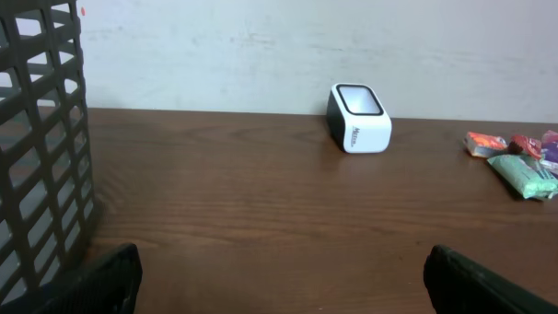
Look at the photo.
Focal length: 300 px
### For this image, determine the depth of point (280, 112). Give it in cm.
63.7

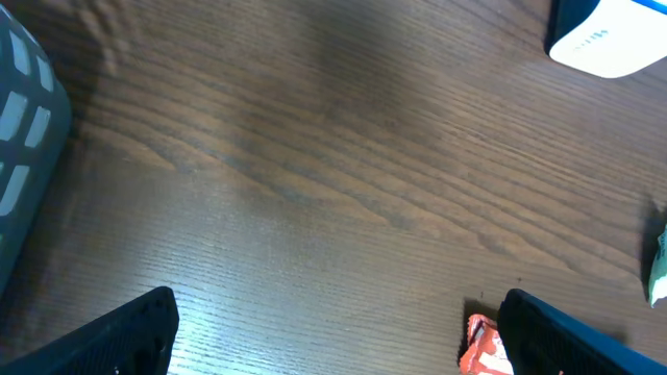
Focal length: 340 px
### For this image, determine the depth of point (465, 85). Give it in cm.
28.9

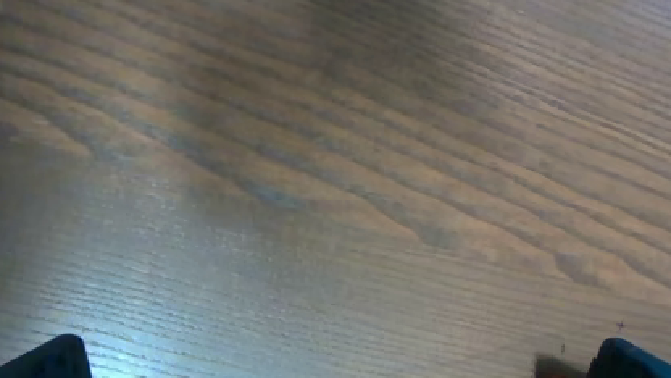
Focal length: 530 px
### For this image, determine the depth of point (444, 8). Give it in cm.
27.7

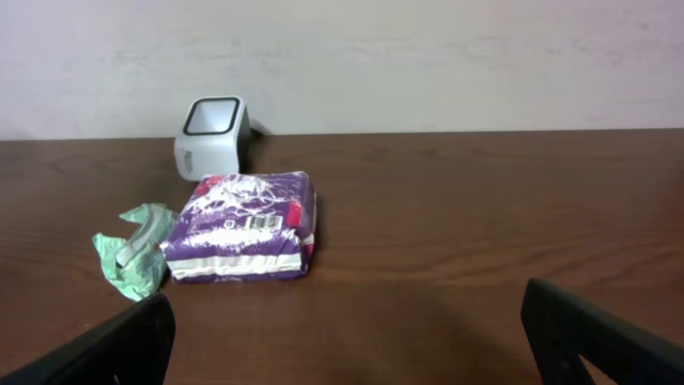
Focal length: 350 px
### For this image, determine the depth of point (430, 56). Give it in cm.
54.0

